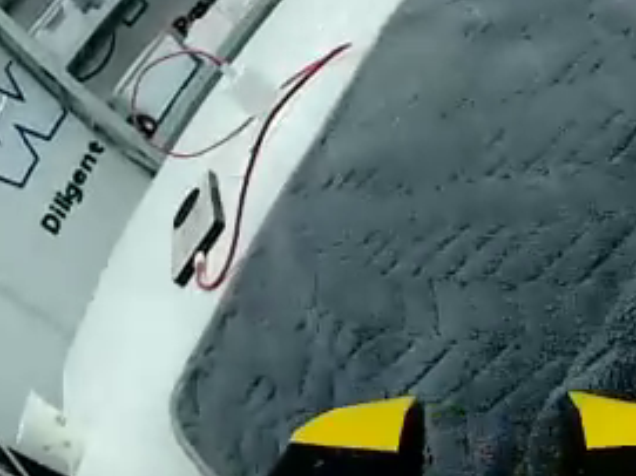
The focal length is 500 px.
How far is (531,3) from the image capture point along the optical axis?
0.24 metres

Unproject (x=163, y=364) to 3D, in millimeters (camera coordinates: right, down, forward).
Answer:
(-142, 110, 413)

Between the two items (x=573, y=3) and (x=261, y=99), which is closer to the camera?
(x=573, y=3)

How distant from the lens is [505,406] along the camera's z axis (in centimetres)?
13.9

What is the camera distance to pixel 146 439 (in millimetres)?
373

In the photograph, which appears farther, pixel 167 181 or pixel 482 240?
pixel 167 181

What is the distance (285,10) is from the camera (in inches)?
37.35

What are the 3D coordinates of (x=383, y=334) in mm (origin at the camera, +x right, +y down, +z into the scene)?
(26, 39, 201)

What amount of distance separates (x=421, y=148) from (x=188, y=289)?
0.923ft

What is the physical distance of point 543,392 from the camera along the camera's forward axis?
0.13m

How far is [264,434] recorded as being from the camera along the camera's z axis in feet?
0.76

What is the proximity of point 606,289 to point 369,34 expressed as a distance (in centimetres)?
37.0

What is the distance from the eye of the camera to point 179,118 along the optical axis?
2.22m

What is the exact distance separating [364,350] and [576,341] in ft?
0.31

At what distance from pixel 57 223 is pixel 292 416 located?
8.383ft

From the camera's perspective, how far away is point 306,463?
90 millimetres

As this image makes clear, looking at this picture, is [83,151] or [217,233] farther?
[83,151]
